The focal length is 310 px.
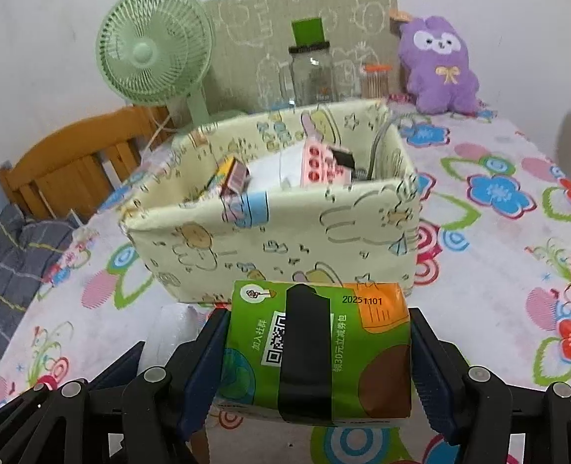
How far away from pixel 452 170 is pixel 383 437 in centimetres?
29.5

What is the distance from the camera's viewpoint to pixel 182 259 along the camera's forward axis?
0.202m

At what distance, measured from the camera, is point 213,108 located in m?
0.668

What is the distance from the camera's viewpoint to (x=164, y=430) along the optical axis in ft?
0.192

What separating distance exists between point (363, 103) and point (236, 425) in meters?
0.279

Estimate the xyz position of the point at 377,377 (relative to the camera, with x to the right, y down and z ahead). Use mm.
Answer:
(29, 48, 88)

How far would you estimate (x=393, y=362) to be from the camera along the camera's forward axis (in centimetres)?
9.1

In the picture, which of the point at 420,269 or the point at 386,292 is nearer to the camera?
the point at 386,292

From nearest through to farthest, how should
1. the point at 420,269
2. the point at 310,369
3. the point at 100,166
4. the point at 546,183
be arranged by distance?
1. the point at 310,369
2. the point at 420,269
3. the point at 546,183
4. the point at 100,166

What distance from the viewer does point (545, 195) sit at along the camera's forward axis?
0.797 ft

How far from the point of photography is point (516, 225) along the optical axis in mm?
224

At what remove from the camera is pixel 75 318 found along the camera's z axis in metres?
0.268

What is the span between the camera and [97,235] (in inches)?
15.26

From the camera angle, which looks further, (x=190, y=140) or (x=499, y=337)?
(x=190, y=140)

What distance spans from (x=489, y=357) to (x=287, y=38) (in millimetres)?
636

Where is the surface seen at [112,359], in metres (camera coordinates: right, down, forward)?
(-0.154, 0.108, 0.219)

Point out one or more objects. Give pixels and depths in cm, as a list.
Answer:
- bedspread (518, 253): 20.1 cm
- green tissue pack (319, 352): 9.9 cm

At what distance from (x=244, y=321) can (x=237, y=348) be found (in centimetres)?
1.1
